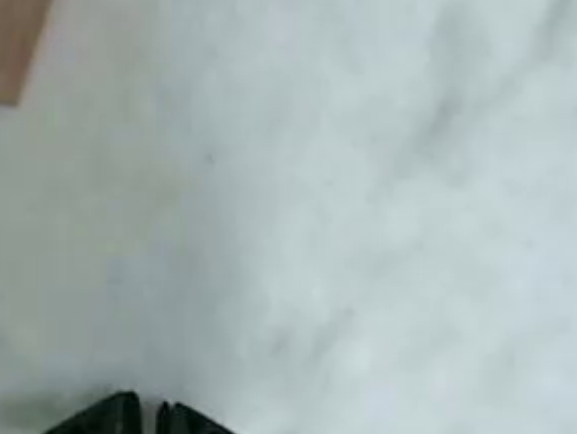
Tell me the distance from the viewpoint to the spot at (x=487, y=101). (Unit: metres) 0.119
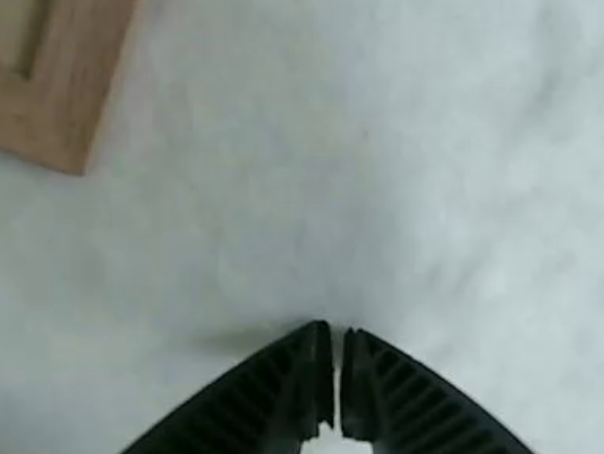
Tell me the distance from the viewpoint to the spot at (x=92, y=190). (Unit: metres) 0.114
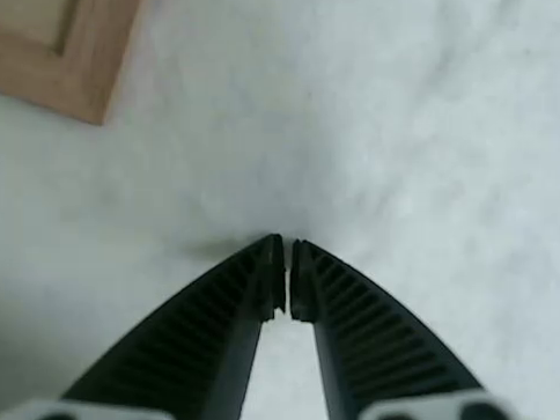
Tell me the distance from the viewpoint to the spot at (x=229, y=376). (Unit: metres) 0.092
